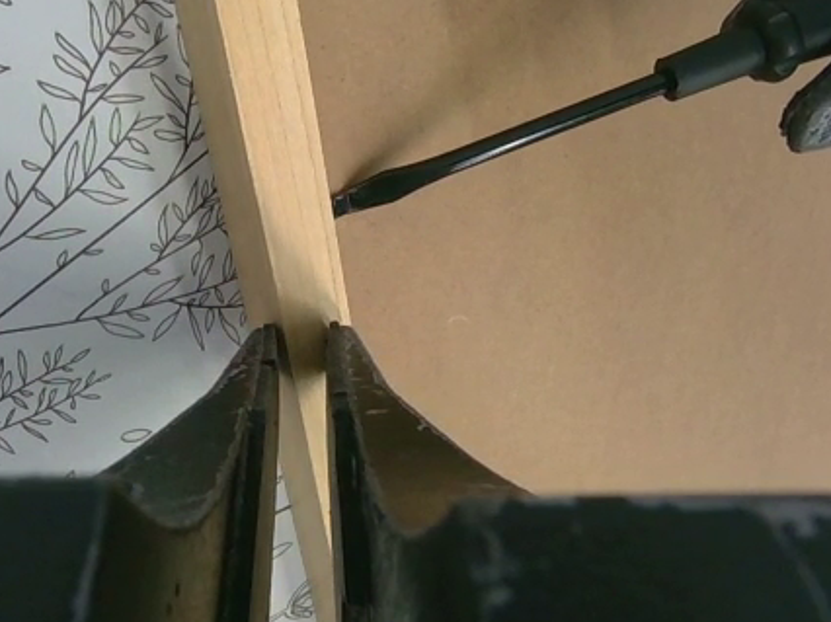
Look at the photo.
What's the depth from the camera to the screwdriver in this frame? 0.139 m
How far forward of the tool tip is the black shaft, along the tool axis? 0.025 m
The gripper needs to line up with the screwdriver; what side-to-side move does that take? 0.088 m right
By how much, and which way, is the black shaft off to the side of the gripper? 0.017 m right
